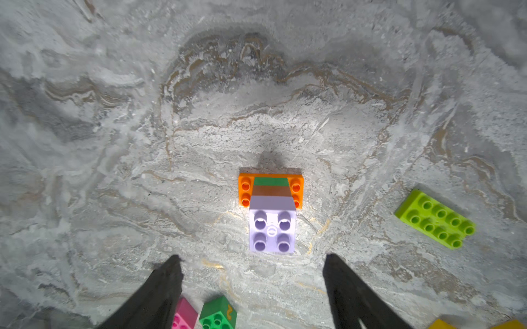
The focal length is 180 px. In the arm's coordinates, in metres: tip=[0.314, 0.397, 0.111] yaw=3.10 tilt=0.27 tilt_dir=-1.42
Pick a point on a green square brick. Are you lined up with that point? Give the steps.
Green square brick: at (270, 181)
Where the gripper would land: (258, 233)
Gap right in the picture ≈ 0.009 m
Gap up in the picture ≈ 0.017 m
Picture right, in the arm's axes = (cos(yaw), sin(yaw)) = (cos(3.10), sin(3.10)) = (-0.999, 0.042)
Picture up, in the arm's axes = (-sin(yaw), cos(yaw)) = (-0.042, -0.999)
Move = gap right × picture right + gap up × picture up = 0.009 × (-0.999, 0.042) + 0.017 × (-0.042, -0.999) = (-0.010, -0.017) m
Target = tip + move = (0.314, 0.397) + (-0.010, -0.017) = (0.304, 0.380) m
Distance to move = √((-0.010)² + (-0.017)²) = 0.01972 m
Lined up (within 0.02 m)? 0.01972 < 0.02, so yes
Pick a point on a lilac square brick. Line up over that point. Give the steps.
Lilac square brick: at (272, 228)
Where the gripper would land: (258, 233)
Gap right in the picture ≈ 0.009 m
Gap up in the picture ≈ 0.003 m
Picture right, in the arm's axes = (cos(yaw), sin(yaw)) = (cos(3.10), sin(3.10)) = (-0.999, 0.042)
Picture up, in the arm's axes = (-sin(yaw), cos(yaw)) = (-0.042, -0.999)
Move = gap right × picture right + gap up × picture up = 0.009 × (-0.999, 0.042) + 0.003 × (-0.042, -0.999) = (-0.009, -0.003) m
Target = tip + move = (0.314, 0.397) + (-0.009, -0.003) = (0.305, 0.394) m
Distance to move = √((-0.009)² + (-0.003)²) = 0.009 m
Lined up before the move (within 0.02 m)? 0.009 < 0.02, so yes
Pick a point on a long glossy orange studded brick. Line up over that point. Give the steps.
Long glossy orange studded brick: at (244, 187)
Where the gripper would land: (258, 233)
Gap right in the picture ≈ -0.015 m
Gap up in the picture ≈ 0.009 m
Picture right, in the arm's axes = (cos(yaw), sin(yaw)) = (cos(3.10), sin(3.10)) = (-0.999, 0.042)
Picture up, in the arm's axes = (-sin(yaw), cos(yaw)) = (-0.042, -0.999)
Move = gap right × picture right + gap up × picture up = -0.015 × (-0.999, 0.042) + 0.009 × (-0.042, -0.999) = (0.015, -0.010) m
Target = tip + move = (0.314, 0.397) + (0.015, -0.010) = (0.329, 0.387) m
Distance to move = √(0.015² + (-0.010)²) = 0.018 m
Lined up before the move (within 0.02 m)? 0.018 < 0.02, so yes
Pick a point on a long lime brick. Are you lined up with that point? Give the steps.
Long lime brick: at (435, 220)
Where the gripper would land: (258, 233)
Gap right in the picture ≈ 0.169 m
Gap up in the picture ≈ -0.019 m (as if seen from straight overhead; perspective puts the point's pixel above the landing spot)
Picture right, in the arm's axes = (cos(yaw), sin(yaw)) = (cos(3.10), sin(3.10)) = (-0.999, 0.042)
Picture up, in the arm's axes = (-sin(yaw), cos(yaw)) = (-0.042, -0.999)
Move = gap right × picture right + gap up × picture up = 0.169 × (-0.999, 0.042) + (-0.019) × (-0.042, -0.999) = (-0.168, 0.026) m
Target = tip + move = (0.314, 0.397) + (-0.168, 0.026) = (0.146, 0.423) m
Distance to move = √((-0.168)² + 0.026²) = 0.170 m
Lined up (within 0.02 m)? 0.170 ≥ 0.02, so no
